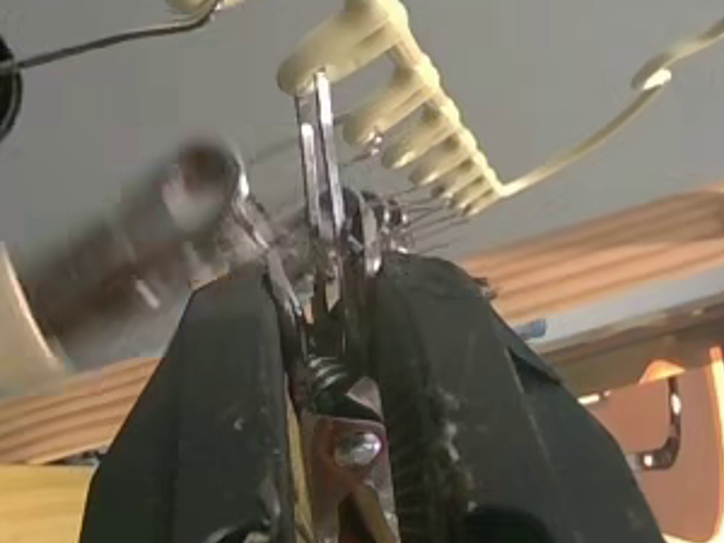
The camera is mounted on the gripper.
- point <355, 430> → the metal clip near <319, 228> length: 2.4 cm.
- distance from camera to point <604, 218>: 53.2 cm.
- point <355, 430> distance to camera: 10.0 cm.
